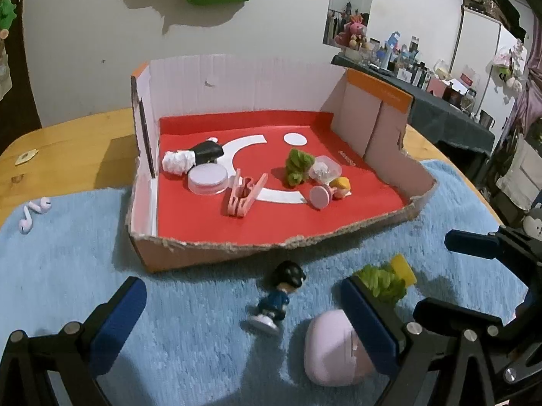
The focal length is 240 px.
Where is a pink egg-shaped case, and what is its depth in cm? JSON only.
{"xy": [334, 351], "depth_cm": 11.0}
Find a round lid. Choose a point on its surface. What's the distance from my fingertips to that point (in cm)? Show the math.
Where the fingertips would meet: pixel (242, 272), depth ~ 13.1 cm
Round lid: pixel (208, 179), depth ~ 21.7 cm
Forward = object depth - fingertip depth = 21.7 - 13.1 = 8.6 cm
Right of the fingertips ~ -3.2 cm
Down from the fingertips ~ -6.5 cm
Distance = sqrt(forward**2 + right**2 + down**2) = sqrt(8.6**2 + (-3.2)**2 + (-6.5)**2) = 11.2 cm
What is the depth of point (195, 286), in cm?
15.8
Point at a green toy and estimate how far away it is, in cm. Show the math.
Pixel: (296, 165)
Edges: (290, 187), (304, 151)
Size in the image = sqrt((304 - 290)**2 + (187 - 151)**2) = 39 px
Real size ~ 3.9 cm
Distance = focal length * real size / size in the image = 240 * 3.9 / 39 = 24.0 cm
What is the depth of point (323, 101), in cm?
31.1
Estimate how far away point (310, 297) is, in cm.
15.7
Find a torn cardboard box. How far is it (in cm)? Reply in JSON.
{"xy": [204, 251], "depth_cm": 13.3}
